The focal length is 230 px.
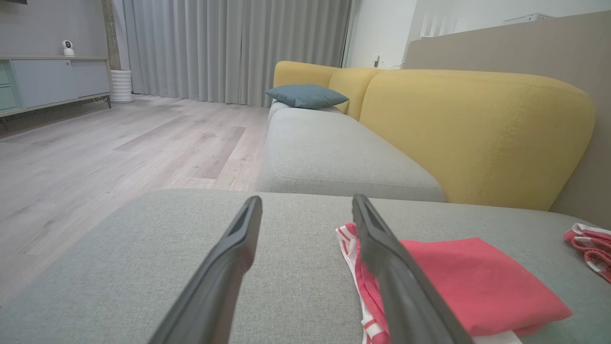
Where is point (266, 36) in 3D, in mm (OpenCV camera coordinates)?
(-552, -2052, 3245)

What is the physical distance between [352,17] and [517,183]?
3.36 m

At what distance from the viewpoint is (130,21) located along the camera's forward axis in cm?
299.5

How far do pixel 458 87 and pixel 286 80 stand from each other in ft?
7.45

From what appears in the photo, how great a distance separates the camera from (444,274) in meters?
0.25

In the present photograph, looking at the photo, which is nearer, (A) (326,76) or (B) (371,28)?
(B) (371,28)

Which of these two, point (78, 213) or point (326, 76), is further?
point (326, 76)

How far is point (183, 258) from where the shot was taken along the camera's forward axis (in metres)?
0.28

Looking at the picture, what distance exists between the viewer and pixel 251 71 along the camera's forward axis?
3421 mm

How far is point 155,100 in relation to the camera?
3.14 meters

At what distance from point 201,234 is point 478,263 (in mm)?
342

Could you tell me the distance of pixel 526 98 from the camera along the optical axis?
561mm

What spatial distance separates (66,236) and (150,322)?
2.888 ft

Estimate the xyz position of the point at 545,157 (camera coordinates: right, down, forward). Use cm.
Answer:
(64.1, -6.6, 59.4)

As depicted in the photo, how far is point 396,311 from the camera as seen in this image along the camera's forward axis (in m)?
0.06

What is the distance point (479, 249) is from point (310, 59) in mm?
3686

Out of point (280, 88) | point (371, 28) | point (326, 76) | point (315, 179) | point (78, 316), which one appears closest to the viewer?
point (78, 316)

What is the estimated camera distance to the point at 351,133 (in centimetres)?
103.7

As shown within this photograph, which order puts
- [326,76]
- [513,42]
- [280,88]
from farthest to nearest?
[326,76] → [280,88] → [513,42]

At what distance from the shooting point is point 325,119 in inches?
50.14

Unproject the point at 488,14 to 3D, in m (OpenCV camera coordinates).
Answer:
(1.061, -0.975, 1.287)

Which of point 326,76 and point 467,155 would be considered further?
point 326,76

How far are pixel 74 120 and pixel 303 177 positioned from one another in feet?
7.95
